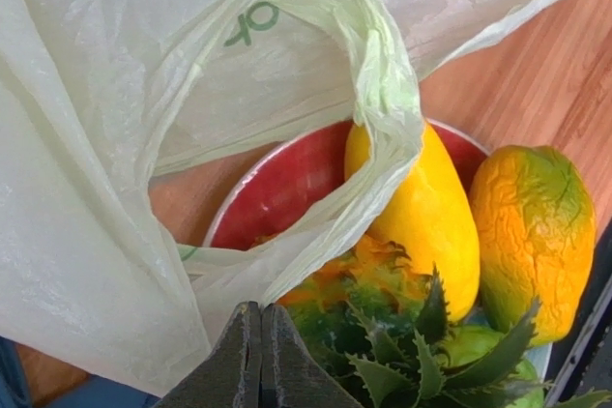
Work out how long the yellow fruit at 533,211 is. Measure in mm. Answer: Approximately 104 mm.
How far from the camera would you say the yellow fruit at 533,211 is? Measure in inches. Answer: Maybe 12.0 in.
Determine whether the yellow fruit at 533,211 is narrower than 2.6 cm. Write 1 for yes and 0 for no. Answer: 0
